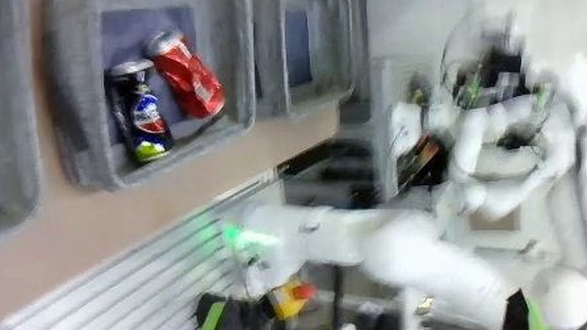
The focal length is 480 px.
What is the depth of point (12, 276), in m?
0.390
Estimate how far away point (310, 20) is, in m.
0.936
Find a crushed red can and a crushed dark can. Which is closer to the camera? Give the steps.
Crushed red can: pixel (198, 91), depth ≈ 59.1 cm
Crushed dark can: pixel (143, 128), depth ≈ 50.6 cm
Comparison: 50.6 < 59.1
Closer: crushed dark can
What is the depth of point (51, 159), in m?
0.437
